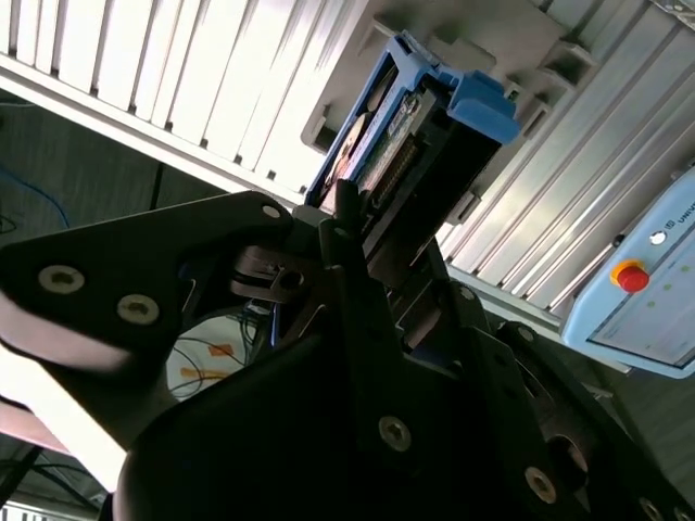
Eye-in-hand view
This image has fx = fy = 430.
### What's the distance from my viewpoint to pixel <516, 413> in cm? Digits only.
8.3

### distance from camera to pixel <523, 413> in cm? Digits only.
8.4

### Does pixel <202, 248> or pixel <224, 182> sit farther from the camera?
pixel <224, 182>

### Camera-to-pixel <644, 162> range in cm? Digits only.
45.8

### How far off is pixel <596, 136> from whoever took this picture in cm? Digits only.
44.5

